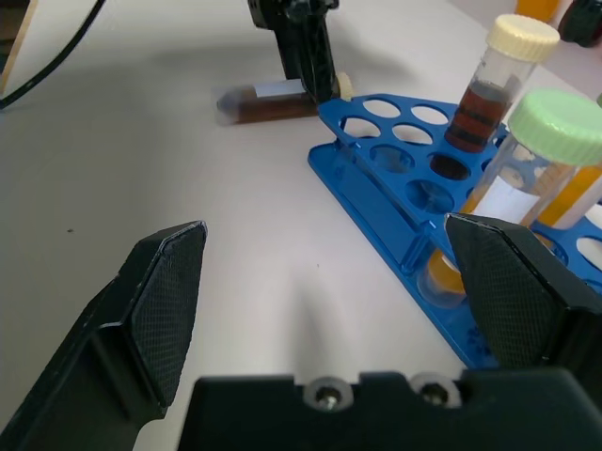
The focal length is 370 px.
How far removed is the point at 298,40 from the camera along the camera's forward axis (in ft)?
0.91

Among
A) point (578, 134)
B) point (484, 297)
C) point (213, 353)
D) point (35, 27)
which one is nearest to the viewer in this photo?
point (484, 297)

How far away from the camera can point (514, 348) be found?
0.07m

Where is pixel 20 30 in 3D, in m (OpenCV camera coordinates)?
(-0.261, -0.185, 0.350)

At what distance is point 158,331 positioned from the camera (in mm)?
70

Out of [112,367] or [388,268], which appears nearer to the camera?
[112,367]

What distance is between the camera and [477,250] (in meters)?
0.09

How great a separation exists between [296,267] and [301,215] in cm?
4.1

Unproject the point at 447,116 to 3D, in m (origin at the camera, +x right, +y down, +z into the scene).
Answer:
(0.111, -0.079, 0.269)

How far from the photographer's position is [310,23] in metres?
0.26

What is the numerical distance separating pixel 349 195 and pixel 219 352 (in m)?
0.13

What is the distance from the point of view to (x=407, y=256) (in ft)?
0.69

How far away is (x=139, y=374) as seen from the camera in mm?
65

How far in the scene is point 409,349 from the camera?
0.19 meters

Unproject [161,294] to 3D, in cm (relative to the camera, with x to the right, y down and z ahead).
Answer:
(-2.6, 1.4, 7.2)

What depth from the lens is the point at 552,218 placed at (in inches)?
7.94

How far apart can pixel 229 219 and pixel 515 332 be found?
182 mm

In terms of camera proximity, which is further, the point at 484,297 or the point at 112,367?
the point at 484,297

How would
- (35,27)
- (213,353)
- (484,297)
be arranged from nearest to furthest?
(484,297) → (213,353) → (35,27)

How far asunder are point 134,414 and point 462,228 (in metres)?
0.08

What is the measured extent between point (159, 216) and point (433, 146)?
179 mm

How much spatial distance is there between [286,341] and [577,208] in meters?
0.17
